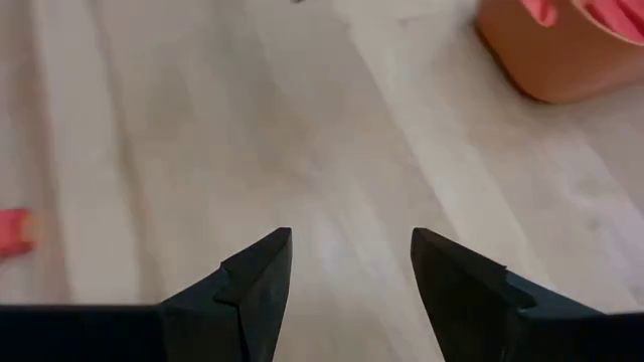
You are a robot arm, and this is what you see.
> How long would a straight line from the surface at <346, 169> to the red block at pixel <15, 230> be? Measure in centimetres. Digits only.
20.2
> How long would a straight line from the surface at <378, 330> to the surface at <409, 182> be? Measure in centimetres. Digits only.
10.0
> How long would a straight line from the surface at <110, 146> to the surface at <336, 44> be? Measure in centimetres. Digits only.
18.8
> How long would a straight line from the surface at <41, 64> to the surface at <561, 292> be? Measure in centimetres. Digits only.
40.1
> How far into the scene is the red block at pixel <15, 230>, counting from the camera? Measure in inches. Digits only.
7.3
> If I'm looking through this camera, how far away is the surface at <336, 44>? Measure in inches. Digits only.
10.6
